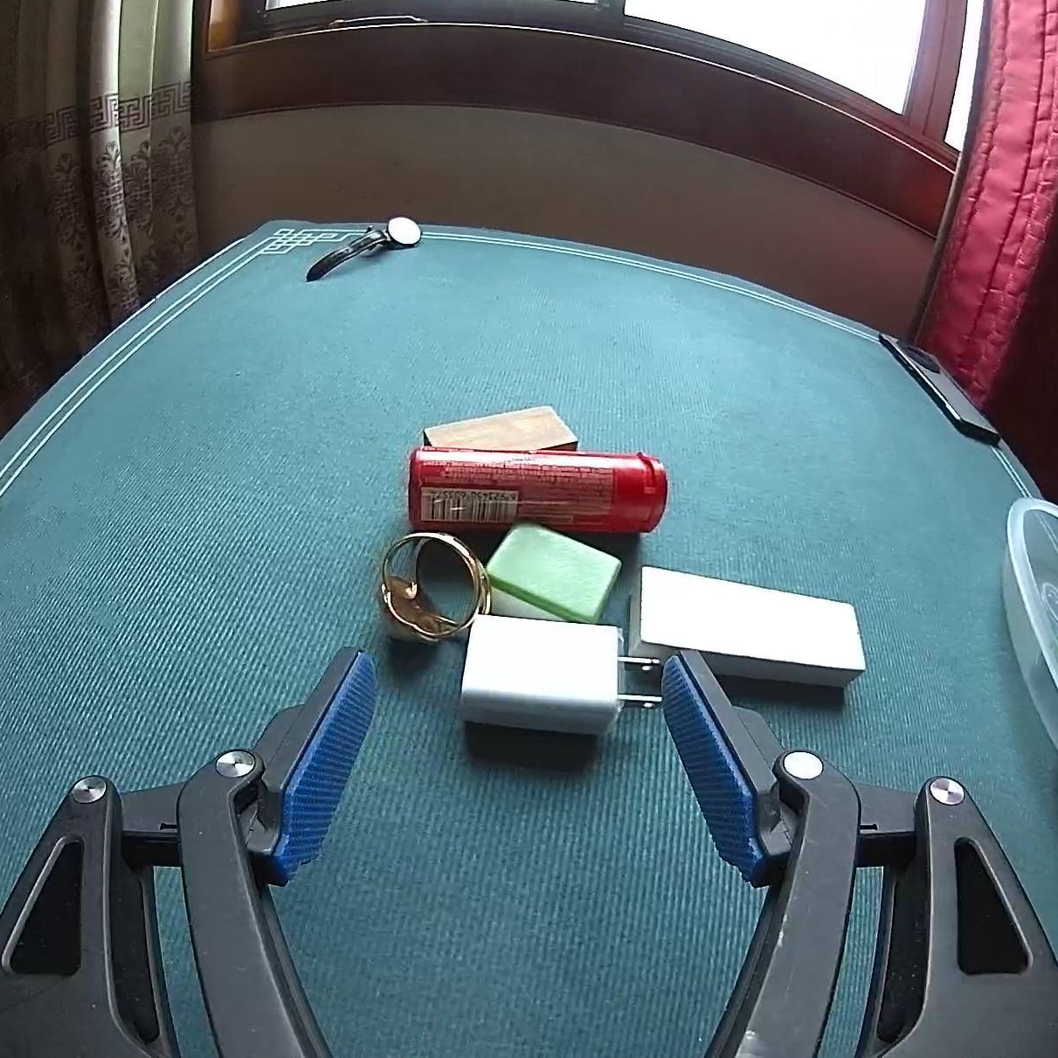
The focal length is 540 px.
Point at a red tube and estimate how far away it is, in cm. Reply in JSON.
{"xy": [579, 492], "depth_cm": 18.1}
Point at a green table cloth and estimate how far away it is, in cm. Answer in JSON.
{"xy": [156, 563], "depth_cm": 17.2}
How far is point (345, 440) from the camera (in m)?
0.230
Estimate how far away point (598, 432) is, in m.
0.253
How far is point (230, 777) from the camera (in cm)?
6.8
